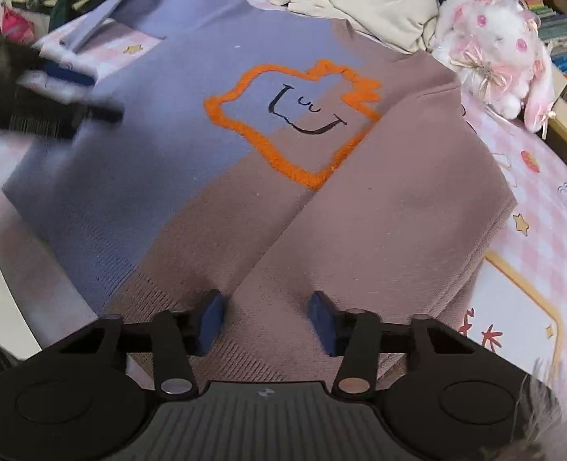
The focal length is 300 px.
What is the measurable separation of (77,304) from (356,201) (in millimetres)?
181

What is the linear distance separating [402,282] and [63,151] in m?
0.258

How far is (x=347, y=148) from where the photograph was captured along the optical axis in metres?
0.225

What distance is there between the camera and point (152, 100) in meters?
0.232

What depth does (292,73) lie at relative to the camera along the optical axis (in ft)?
0.889

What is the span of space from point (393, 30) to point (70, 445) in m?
0.507

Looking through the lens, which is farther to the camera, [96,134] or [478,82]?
[478,82]

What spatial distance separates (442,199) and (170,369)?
0.572 feet

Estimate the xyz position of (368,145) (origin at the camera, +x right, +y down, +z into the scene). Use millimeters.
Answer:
(60, -59, 200)

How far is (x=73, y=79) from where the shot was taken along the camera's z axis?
0.190 metres

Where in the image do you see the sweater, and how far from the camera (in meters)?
[202,151], 0.210 meters

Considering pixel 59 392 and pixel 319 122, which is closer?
pixel 59 392

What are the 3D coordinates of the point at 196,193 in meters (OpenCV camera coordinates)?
(-0.057, -0.024, 0.190)

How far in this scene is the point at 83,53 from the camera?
11.39 inches

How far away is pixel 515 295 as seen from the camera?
0.195 metres

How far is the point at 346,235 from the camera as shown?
6.48 inches

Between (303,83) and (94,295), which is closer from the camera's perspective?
(94,295)

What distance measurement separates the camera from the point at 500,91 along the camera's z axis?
0.304 metres
